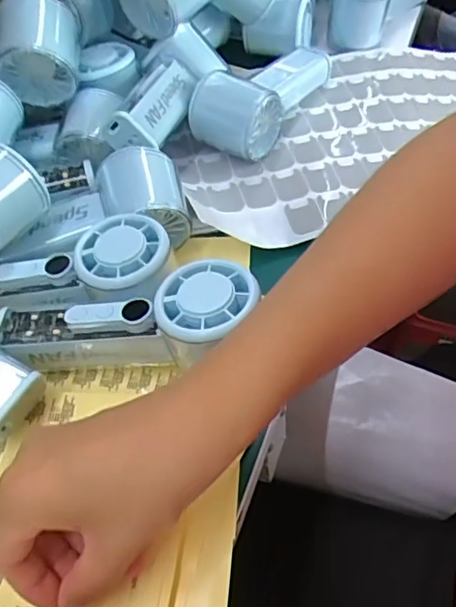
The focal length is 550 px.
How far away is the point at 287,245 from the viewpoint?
0.403 meters

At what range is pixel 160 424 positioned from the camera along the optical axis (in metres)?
0.225

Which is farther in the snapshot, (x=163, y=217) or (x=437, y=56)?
(x=437, y=56)

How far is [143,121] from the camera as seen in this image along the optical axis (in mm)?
397

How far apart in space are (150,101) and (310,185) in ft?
0.444

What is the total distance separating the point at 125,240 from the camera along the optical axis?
0.340m

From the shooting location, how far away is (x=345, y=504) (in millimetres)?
513

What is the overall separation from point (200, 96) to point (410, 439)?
335 mm

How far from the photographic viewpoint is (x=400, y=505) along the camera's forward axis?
0.491 meters

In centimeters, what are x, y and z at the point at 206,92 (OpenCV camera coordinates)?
(-1.6, -16.8, 44.4)

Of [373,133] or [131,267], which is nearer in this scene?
[131,267]

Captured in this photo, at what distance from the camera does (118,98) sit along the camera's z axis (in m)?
0.436

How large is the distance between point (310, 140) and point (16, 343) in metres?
0.291

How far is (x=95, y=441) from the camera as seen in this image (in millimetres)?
225

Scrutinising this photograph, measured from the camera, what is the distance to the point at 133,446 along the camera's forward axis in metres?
0.222

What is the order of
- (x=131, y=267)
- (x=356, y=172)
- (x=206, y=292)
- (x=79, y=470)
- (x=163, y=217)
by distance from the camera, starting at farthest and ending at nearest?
(x=356, y=172)
(x=163, y=217)
(x=131, y=267)
(x=206, y=292)
(x=79, y=470)

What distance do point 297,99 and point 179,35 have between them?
0.371 feet

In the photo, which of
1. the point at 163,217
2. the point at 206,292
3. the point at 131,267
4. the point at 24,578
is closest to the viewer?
the point at 24,578

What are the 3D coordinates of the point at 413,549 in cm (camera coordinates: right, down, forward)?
(16.6, 21.9, 47.4)

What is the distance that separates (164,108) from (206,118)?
37 millimetres

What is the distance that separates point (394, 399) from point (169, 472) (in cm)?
30.1

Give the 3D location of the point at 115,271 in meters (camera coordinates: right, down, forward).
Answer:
(-0.065, -0.018, 0.327)

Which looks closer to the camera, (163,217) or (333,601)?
(163,217)
